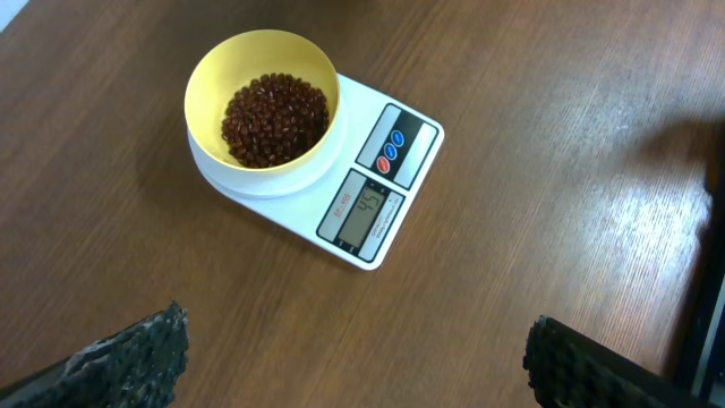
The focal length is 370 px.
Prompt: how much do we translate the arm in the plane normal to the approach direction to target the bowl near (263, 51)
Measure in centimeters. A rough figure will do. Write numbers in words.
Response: eight centimetres left / five centimetres up

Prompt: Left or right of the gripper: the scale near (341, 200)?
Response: left

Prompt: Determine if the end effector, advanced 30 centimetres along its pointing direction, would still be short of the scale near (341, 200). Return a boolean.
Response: false

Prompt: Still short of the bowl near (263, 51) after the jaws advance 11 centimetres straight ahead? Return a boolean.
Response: true

